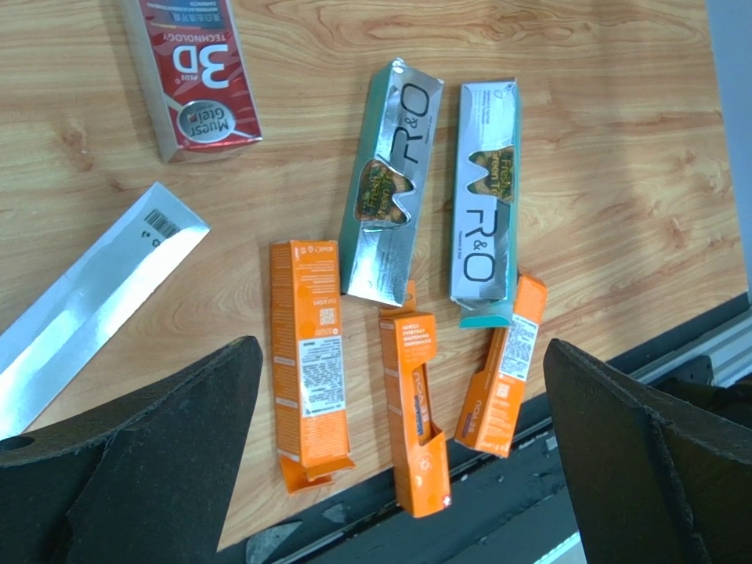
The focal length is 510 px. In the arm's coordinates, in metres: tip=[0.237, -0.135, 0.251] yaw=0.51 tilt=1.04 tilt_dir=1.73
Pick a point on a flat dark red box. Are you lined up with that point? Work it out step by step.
Flat dark red box: at (190, 70)
Going straight down, the gripper lands at: (231, 334)
Error right in the image ≈ -0.039 m
Error up in the image ≈ 0.164 m
Image right, in the arm's axes = (cos(yaw), sin(yaw)) = (cos(0.51), sin(0.51)) = (0.873, 0.488)
Image up, in the arm's axes = (-sin(yaw), cos(yaw)) = (-0.488, 0.873)
Move = error right × image right + error up × image up = -0.039 × (0.873, 0.488) + 0.164 × (-0.488, 0.873) = (-0.114, 0.124) m
New position = tip + move = (0.237, -0.135) + (-0.114, 0.124) = (0.123, -0.011) m
Length of the move = √((-0.114)² + 0.124²) = 0.168 m
Lined up (within 0.02 m)? 0.168 ≥ 0.02, so no
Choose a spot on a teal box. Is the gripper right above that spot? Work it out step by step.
Teal box: at (482, 200)
Going straight down, the gripper lands at: (231, 334)
Error right in the image ≈ 0.193 m
Error up in the image ≈ 0.113 m
Image right, in the arm's axes = (cos(yaw), sin(yaw)) = (cos(0.51), sin(0.51)) = (0.873, 0.488)
Image up, in the arm's axes = (-sin(yaw), cos(yaw)) = (-0.488, 0.873)
Move = error right × image right + error up × image up = 0.193 × (0.873, 0.488) + 0.113 × (-0.488, 0.873) = (0.113, 0.193) m
New position = tip + move = (0.237, -0.135) + (0.113, 0.193) = (0.350, 0.058) m
Length of the move = √(0.113² + 0.193²) = 0.224 m
Lined up (within 0.02 m)? 0.224 ≥ 0.02, so no
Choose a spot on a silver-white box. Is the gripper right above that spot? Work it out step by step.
Silver-white box: at (391, 188)
Going straight down, the gripper lands at: (231, 334)
Error right in the image ≈ 0.104 m
Error up in the image ≈ 0.110 m
Image right, in the arm's axes = (cos(yaw), sin(yaw)) = (cos(0.51), sin(0.51)) = (0.873, 0.488)
Image up, in the arm's axes = (-sin(yaw), cos(yaw)) = (-0.488, 0.873)
Move = error right × image right + error up × image up = 0.104 × (0.873, 0.488) + 0.110 × (-0.488, 0.873) = (0.037, 0.147) m
New position = tip + move = (0.237, -0.135) + (0.037, 0.147) = (0.274, 0.012) m
Length of the move = √(0.037² + 0.147²) = 0.152 m
Lined up (within 0.02 m)? 0.152 ≥ 0.02, so no
